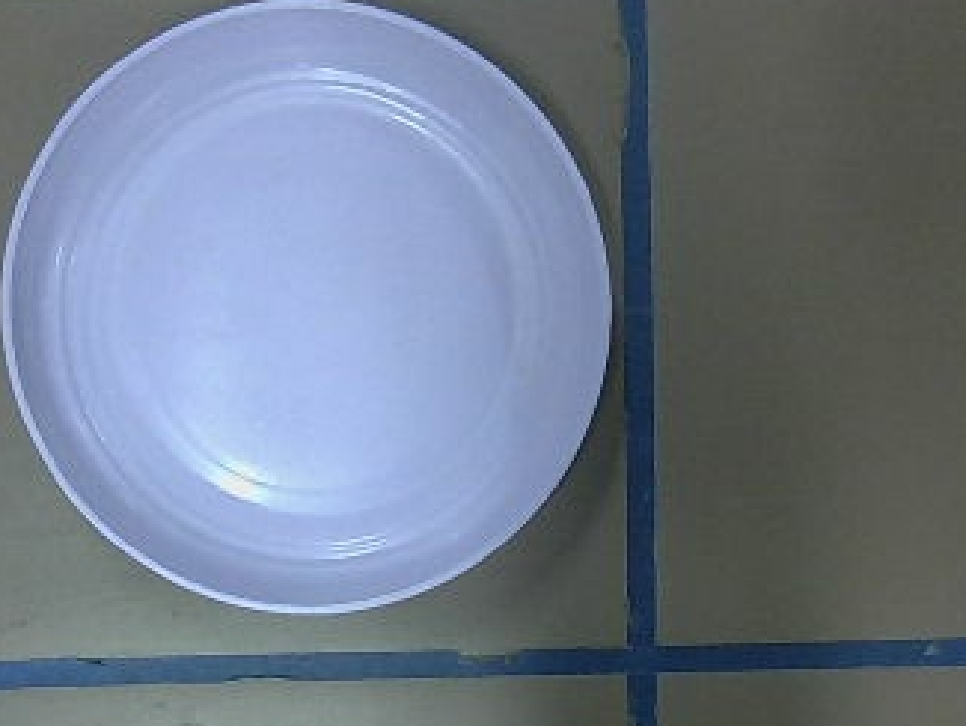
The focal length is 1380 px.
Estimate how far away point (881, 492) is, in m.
0.48
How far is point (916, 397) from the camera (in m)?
0.48
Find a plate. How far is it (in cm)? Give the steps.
Pixel: (310, 266)
Edge pixels: (307, 1), (307, 611)
Size in pixels = 611 - 1 = 610 px
Physical size ~ 20.1 cm
Distance from the camera = focal length * physical size / size in pixels = 1380 * 20.1 / 610 = 45.5 cm
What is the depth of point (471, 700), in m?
0.49
